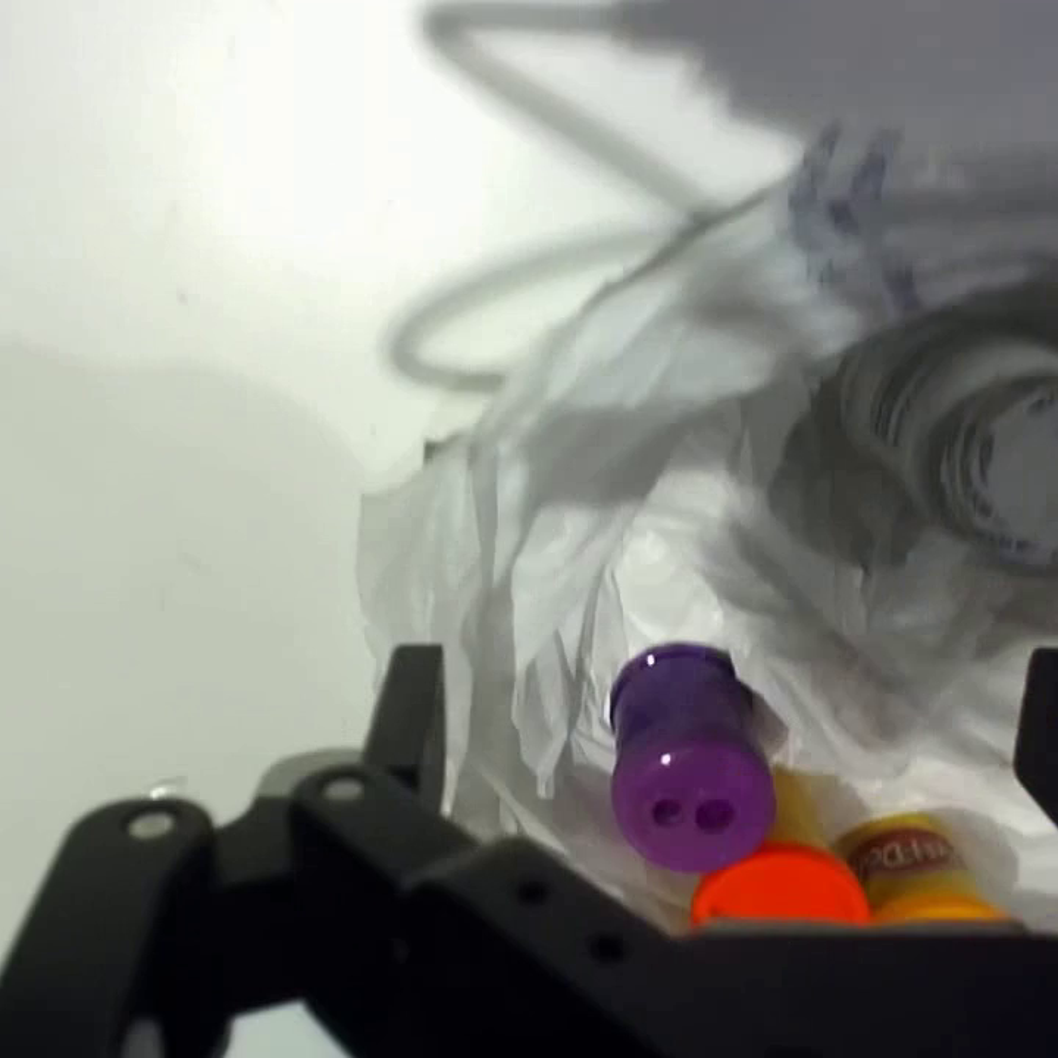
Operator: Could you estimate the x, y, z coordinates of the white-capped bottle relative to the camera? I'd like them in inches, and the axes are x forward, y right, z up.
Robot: 9.0, 4.3, 0.5
